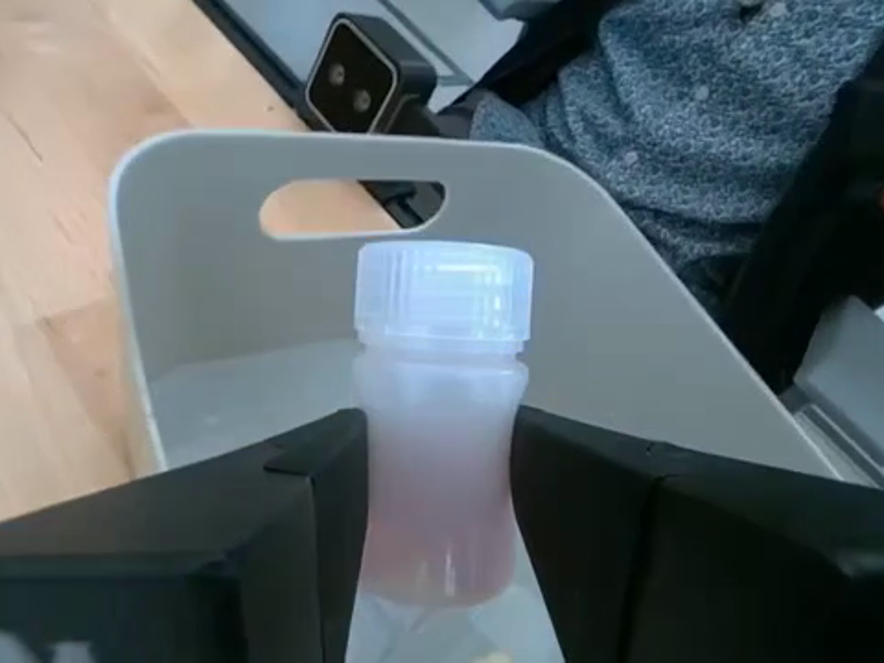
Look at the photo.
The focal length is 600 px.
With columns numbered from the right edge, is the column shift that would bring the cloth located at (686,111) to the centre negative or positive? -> positive
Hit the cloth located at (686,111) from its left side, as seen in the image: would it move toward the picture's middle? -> no
